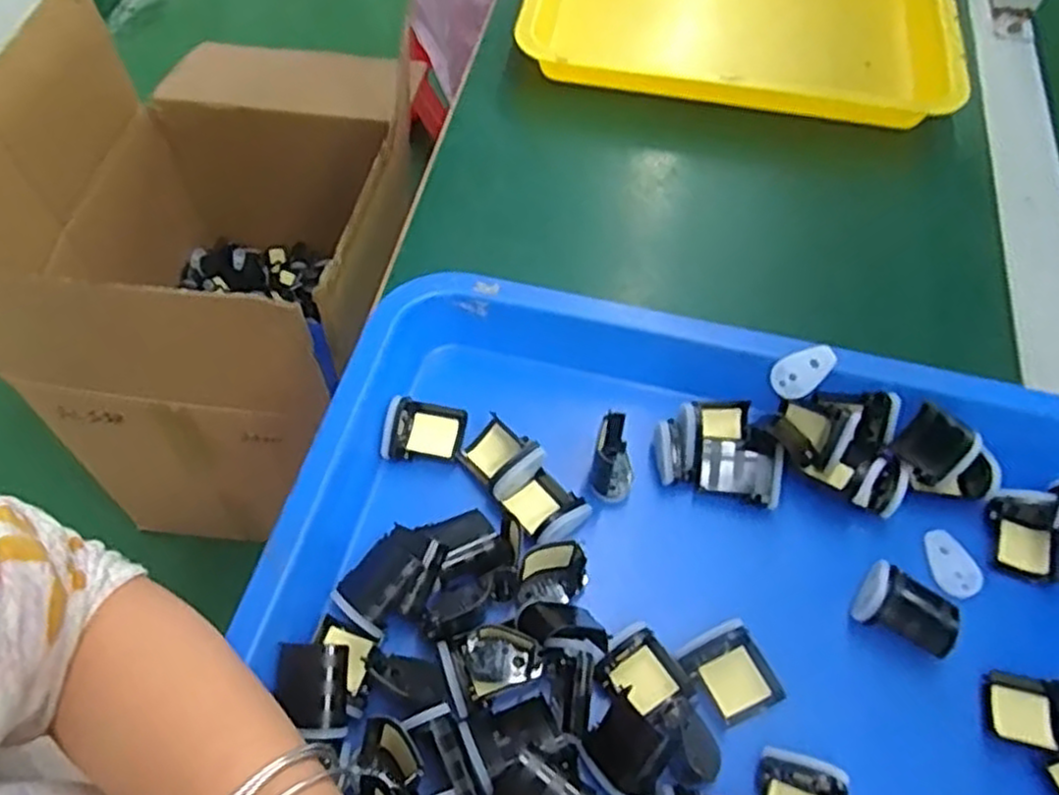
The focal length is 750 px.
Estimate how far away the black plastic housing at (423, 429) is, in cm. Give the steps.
Endpoints: (384, 428), (466, 428)
Real size ~ 4.6 cm
Size in pixels = 466 - 384 = 82 px
Depth = focal length * real size / size in pixels = 750 * 4.6 / 82 = 42.1 cm
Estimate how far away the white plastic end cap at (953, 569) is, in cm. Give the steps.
Endpoints: (931, 530), (969, 599)
Real size ~ 4.0 cm
Size in pixels = sqrt((969 - 931)**2 + (599 - 530)**2) = 79 px
Depth = focal length * real size / size in pixels = 750 * 4.0 / 79 = 38.0 cm
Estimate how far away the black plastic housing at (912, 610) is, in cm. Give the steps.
Endpoints: (859, 586), (960, 631)
Real size ~ 5.4 cm
Size in pixels = sqrt((960 - 859)**2 + (631 - 586)**2) = 111 px
Depth = focal length * real size / size in pixels = 750 * 5.4 / 111 = 36.5 cm
